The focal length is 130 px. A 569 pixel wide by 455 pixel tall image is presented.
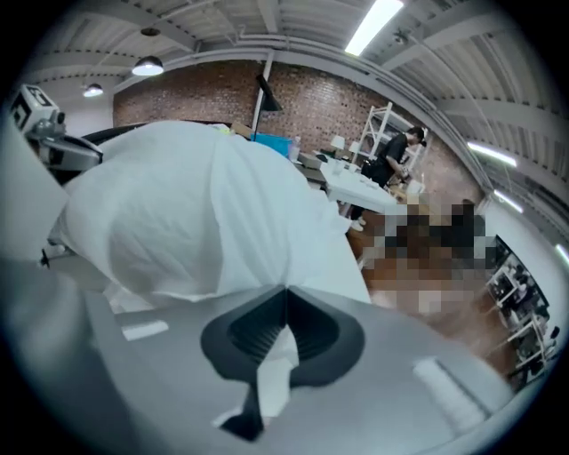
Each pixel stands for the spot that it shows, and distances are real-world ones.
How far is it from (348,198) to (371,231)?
155.4 cm

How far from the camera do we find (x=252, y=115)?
2224 mm

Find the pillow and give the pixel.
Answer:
(169, 213)

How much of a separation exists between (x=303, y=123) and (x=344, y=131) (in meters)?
0.83

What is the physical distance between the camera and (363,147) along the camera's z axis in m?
2.35

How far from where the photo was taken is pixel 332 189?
26.57 inches

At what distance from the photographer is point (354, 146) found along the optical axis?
6.260 feet

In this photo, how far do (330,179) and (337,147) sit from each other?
1488mm

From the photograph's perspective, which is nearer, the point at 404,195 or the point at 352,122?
the point at 404,195

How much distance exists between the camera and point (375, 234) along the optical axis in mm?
1833

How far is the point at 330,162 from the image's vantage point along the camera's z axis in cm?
97.1

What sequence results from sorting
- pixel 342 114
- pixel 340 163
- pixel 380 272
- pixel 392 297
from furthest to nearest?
pixel 342 114
pixel 380 272
pixel 392 297
pixel 340 163

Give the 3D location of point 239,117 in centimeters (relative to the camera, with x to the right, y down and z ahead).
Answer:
(-94.8, -212.1, 225.6)

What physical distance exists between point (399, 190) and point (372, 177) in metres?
0.44

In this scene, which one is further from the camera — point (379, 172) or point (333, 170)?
point (379, 172)

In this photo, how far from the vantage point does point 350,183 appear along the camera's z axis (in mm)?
809

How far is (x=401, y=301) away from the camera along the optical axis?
0.96 meters

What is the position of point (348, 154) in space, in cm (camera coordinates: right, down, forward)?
(131.1, -140.1, 247.1)
